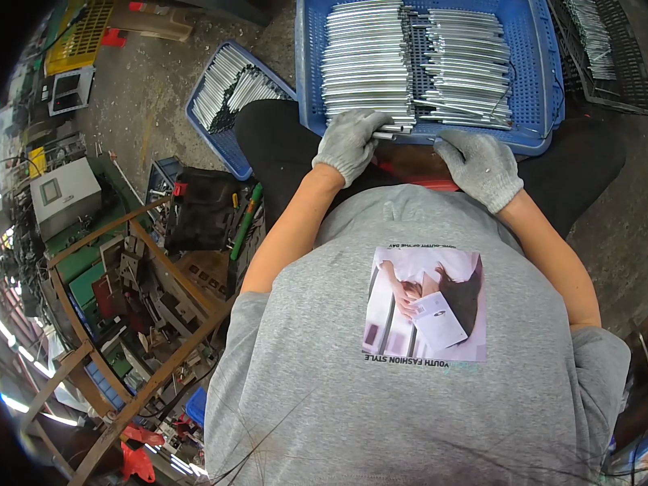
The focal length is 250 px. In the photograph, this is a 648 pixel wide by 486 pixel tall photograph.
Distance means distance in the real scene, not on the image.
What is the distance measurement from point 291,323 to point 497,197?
0.814 feet

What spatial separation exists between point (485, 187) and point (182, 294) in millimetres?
835

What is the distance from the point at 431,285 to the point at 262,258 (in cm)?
22.3

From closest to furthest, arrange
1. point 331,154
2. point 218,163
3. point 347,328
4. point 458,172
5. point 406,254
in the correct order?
point 347,328, point 406,254, point 458,172, point 331,154, point 218,163

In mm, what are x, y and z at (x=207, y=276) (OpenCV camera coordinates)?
(-491, 137, 958)

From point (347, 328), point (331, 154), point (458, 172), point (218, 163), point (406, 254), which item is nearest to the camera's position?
point (347, 328)

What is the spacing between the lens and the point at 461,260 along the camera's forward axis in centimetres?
18.5

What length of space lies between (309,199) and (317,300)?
164 millimetres

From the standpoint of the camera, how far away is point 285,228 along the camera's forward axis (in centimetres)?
32.6

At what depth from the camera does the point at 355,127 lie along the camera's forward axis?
0.31m

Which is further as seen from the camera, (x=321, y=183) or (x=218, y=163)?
(x=218, y=163)

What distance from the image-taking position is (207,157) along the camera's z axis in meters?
0.99

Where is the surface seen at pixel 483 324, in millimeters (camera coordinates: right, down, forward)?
(116, 62, 150)

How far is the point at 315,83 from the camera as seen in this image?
0.39 meters

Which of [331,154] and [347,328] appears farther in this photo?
[331,154]

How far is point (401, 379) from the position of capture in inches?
6.01

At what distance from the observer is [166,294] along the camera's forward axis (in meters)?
0.68

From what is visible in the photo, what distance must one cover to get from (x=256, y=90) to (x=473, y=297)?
80.8 centimetres

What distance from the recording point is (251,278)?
327 millimetres

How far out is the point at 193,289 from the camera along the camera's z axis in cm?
70.9

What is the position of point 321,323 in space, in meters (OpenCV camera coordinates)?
(-0.002, 0.063, 0.191)

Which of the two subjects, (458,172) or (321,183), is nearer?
(458,172)

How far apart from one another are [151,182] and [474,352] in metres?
1.40
